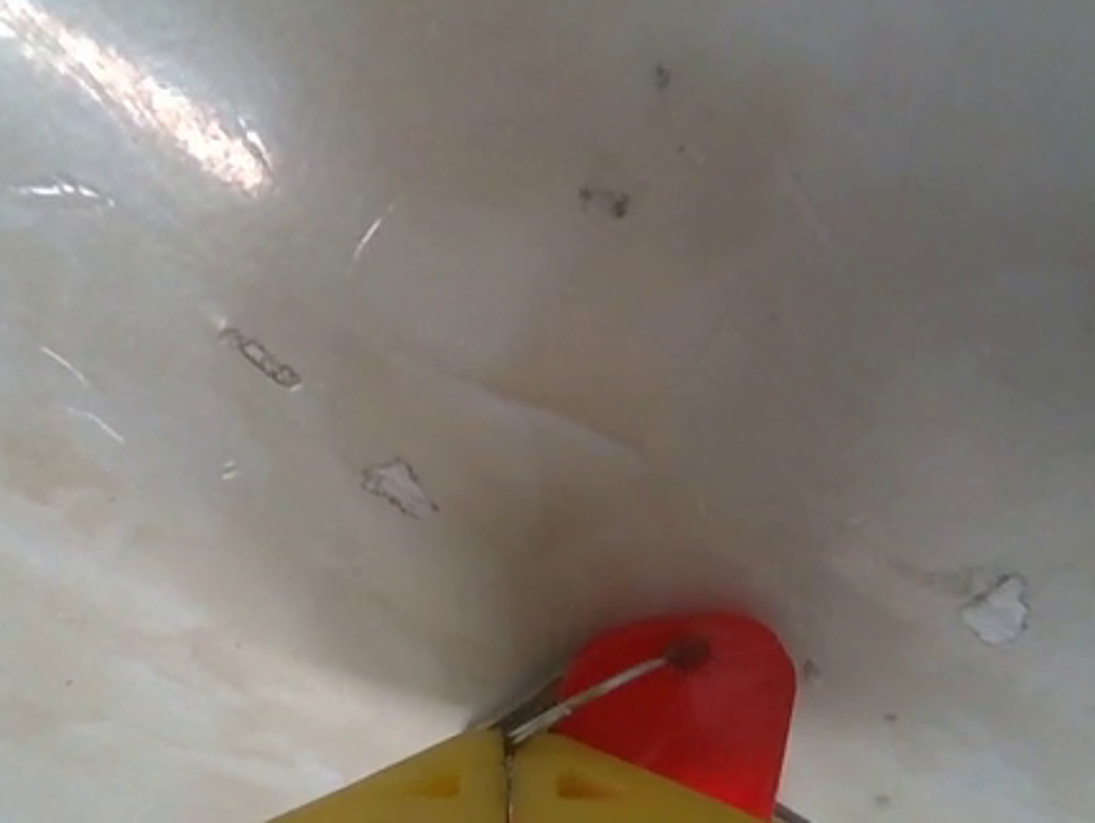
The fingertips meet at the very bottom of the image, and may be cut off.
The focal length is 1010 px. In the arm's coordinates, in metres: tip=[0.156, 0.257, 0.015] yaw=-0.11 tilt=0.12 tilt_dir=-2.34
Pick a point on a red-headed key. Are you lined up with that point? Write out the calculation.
Red-headed key: at (686, 709)
Where the gripper would land: (519, 714)
Gap right in the picture ≈ 0.015 m
Gap up in the picture ≈ 0.010 m
Picture right, in the arm's axes = (cos(yaw), sin(yaw)) = (cos(-0.11), sin(-0.11)) = (0.994, -0.110)
Picture up, in the arm's axes = (-sin(yaw), cos(yaw)) = (0.110, 0.994)
Move = gap right × picture right + gap up × picture up = 0.015 × (0.994, -0.110) + 0.010 × (0.110, 0.994) = (0.016, 0.008) m
Goal = tip + move = (0.156, 0.257) + (0.016, 0.008) = (0.172, 0.265) m
Length of the move = √(0.016² + 0.008²) = 0.018 m
Lined up (within 0.02 m)? 0.018 < 0.02, so yes
